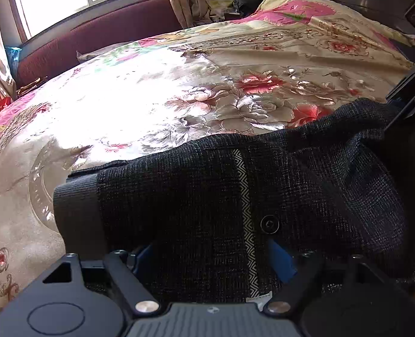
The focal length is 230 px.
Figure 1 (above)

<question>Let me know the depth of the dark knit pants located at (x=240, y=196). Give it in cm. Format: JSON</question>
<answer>{"result_cm": 15.2}</answer>
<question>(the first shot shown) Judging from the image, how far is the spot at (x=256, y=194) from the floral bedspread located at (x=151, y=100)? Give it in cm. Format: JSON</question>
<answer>{"result_cm": 30.3}</answer>
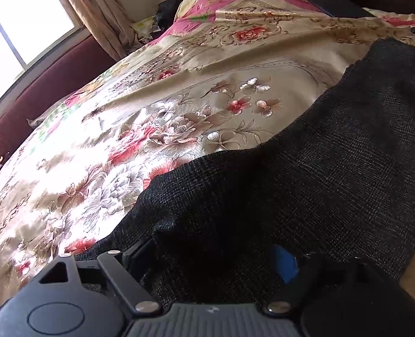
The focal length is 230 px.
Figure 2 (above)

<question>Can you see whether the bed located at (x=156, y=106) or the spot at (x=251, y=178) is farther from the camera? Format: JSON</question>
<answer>{"result": "bed located at (x=156, y=106)"}</answer>
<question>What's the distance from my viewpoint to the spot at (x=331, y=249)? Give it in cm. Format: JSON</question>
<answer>{"result_cm": 13.4}</answer>
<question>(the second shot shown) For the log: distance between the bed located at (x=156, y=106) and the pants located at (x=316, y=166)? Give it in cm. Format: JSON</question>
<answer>{"result_cm": 31.2}</answer>
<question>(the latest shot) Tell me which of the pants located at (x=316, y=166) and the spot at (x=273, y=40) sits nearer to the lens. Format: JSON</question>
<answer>{"result": "pants located at (x=316, y=166)"}</answer>
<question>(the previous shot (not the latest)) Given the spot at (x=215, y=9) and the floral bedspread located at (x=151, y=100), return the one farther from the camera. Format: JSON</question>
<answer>{"result": "spot at (x=215, y=9)"}</answer>
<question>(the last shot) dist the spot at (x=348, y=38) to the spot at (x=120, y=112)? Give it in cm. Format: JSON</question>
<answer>{"result_cm": 52.1}</answer>
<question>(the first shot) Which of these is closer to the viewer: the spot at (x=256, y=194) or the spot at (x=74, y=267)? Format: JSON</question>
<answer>{"result": "spot at (x=74, y=267)"}</answer>
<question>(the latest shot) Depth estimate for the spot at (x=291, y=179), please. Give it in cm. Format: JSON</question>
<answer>{"result_cm": 18.8}</answer>
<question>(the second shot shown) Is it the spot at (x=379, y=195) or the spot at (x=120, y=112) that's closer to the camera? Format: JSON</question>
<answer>{"result": "spot at (x=379, y=195)"}</answer>
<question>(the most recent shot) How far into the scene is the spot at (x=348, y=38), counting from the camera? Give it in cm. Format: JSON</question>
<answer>{"result_cm": 34.9}</answer>
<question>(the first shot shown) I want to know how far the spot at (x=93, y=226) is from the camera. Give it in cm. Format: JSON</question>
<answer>{"result_cm": 13.8}</answer>
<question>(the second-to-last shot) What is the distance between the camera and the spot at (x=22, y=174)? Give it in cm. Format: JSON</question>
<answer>{"result_cm": 26.8}</answer>
